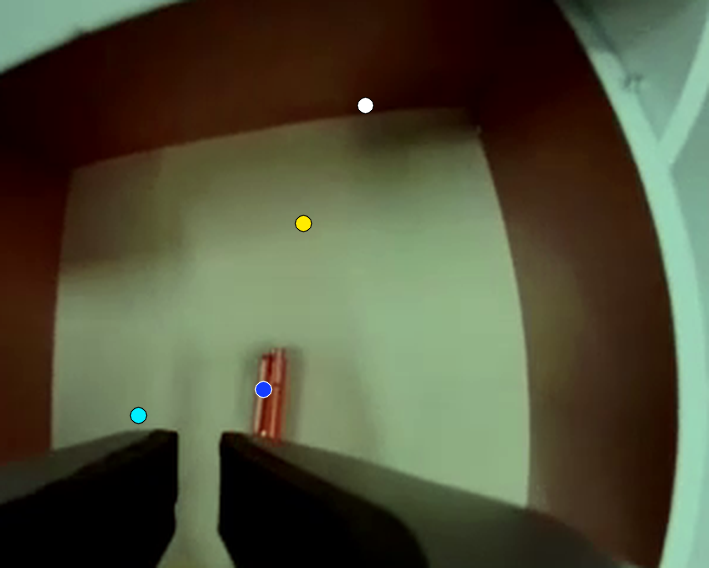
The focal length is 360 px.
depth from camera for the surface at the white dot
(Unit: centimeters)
About 20.8 cm

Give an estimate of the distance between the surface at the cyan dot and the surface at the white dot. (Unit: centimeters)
About 22.5 cm

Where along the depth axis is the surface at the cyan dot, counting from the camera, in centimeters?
About 16.6 cm

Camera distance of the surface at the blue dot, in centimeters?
About 16.7 cm

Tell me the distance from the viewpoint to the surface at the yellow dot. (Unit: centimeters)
About 20.1 cm

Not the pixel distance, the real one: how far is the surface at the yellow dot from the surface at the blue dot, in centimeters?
About 9.3 cm

